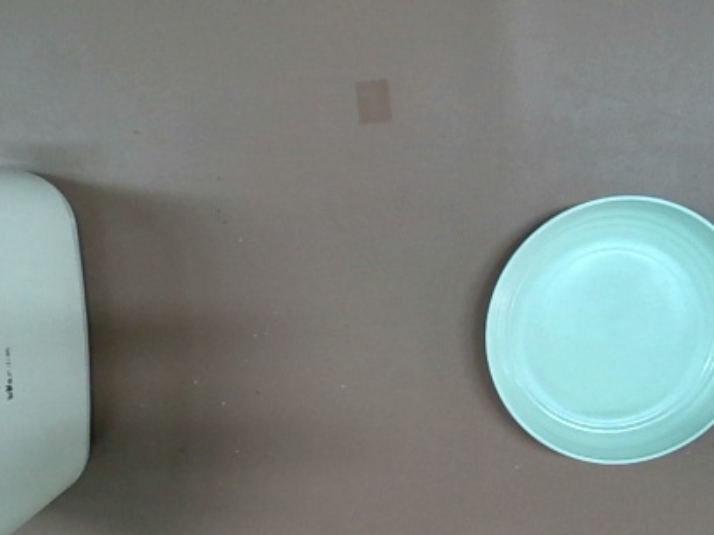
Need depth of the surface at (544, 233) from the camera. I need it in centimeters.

Close to 48.7cm.

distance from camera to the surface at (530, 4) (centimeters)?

Looks like 49.5cm.

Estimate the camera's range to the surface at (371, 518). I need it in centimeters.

Approximately 53.1cm.

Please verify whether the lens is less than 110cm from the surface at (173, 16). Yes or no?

Yes

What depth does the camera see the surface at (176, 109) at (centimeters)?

Roughly 51.5cm from the viewpoint.

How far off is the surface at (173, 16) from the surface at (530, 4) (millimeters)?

My estimate is 255mm.

